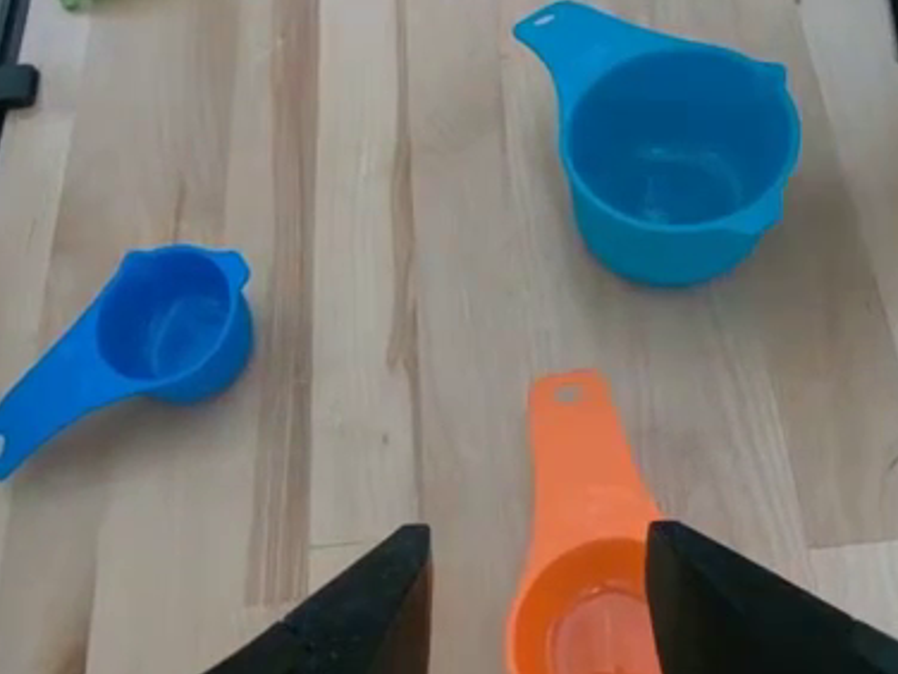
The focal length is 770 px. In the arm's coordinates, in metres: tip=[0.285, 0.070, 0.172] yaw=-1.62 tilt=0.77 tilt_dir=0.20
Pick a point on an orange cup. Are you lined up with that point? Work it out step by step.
Orange cup: pixel (583, 665)
Where the gripper would land if lowered vertically: (607, 656)
Gap right in the image ≈ -0.008 m
Gap up in the image ≈ -0.002 m
Image right, in the arm's axes = (cos(yaw), sin(yaw)) = (cos(-1.62), sin(-1.62)) = (-0.049, -0.999)
Image up, in the arm's axes = (-sin(yaw), cos(yaw)) = (0.999, -0.049)
Move = gap right × image right + gap up × image up = -0.008 × (-0.049, -0.999) + (-0.002) × (0.999, -0.049) = (-0.002, 0.008) m
New position = tip + move = (0.285, 0.070) + (-0.002, 0.008) = (0.283, 0.078) m
Length of the move = √((-0.002)² + 0.008²) = 0.008 m
Lined up (within 0.02 m)? 0.008 < 0.02, so yes
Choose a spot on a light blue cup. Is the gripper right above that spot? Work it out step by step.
Light blue cup: pixel (679, 115)
Where the gripper would land if lowered vertically: (607, 656)
Gap right in the image ≈ 0.044 m
Gap up in the image ≈ 0.207 m
Image right, in the arm's axes = (cos(yaw), sin(yaw)) = (cos(-1.62), sin(-1.62)) = (-0.049, -0.999)
Image up, in the arm's axes = (-sin(yaw), cos(yaw)) = (0.999, -0.049)
Move = gap right × image right + gap up × image up = 0.044 × (-0.049, -0.999) + 0.207 × (0.999, -0.049) = (0.205, -0.054) m
New position = tip + move = (0.285, 0.070) + (0.205, -0.054) = (0.490, 0.016) m
Length of the move = √(0.205² + (-0.054)²) = 0.212 m
Lined up (within 0.02 m)? 0.212 ≥ 0.02, so no
